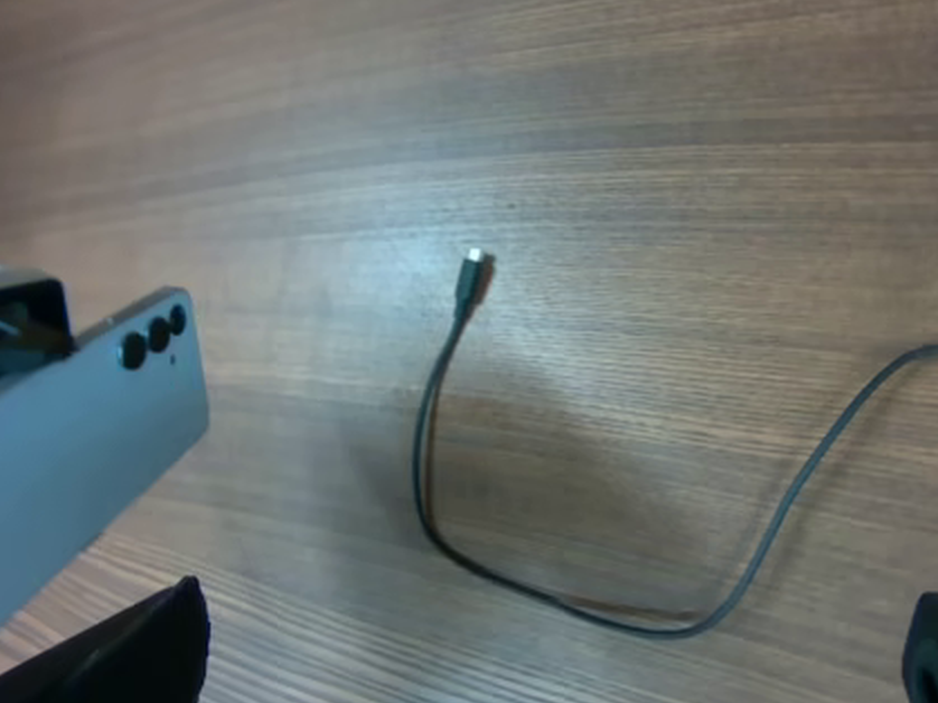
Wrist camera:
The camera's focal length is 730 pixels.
quick check: the charger seen at <471, 285> left or right of the tool tip Left.
Forward distance along the tool axis, fingertips to the charger seen at <471, 285>? 31.9 cm.
